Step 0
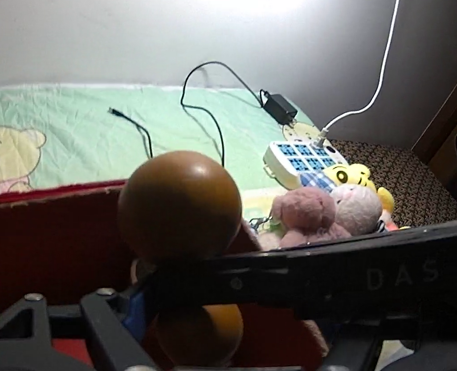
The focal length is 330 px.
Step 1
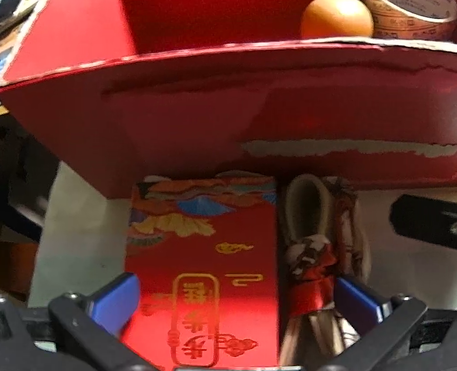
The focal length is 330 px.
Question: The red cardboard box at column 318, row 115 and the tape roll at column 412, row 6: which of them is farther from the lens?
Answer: The tape roll.

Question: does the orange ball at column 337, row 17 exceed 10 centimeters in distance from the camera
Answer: Yes.

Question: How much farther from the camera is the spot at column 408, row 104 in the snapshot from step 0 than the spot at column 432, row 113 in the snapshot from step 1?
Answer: 99.3 centimeters.

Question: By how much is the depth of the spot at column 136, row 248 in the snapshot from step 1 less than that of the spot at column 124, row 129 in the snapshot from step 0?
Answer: 33.7 centimeters.

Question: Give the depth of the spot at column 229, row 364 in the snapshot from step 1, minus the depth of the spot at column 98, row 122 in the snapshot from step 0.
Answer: -35.8 centimeters.

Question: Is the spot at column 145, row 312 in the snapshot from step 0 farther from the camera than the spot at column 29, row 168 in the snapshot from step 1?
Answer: No.

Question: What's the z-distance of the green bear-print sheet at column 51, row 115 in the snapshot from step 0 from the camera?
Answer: 47.1 centimeters.

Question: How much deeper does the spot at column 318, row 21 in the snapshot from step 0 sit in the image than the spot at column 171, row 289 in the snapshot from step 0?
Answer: 57.0 centimeters.

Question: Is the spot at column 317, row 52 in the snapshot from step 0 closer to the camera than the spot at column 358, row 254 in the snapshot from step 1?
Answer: No.

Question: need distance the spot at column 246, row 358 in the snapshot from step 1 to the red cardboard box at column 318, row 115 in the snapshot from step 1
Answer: 11.4 centimeters.

